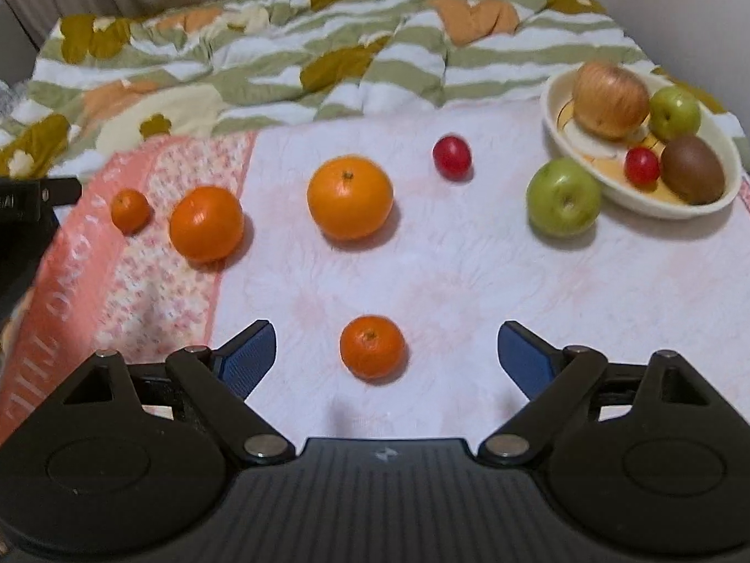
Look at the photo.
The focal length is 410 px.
> Which is closer to the camera if you compare the red plum near column 452, row 155 and the green apple near column 563, row 196?
The green apple.
> width check, the red plum near column 452, row 155 vs 1.2 cm: is it wider
Answer yes or no.
Yes.
> depth from camera for the cream bowl near column 710, row 209
Approximately 23.5 cm.
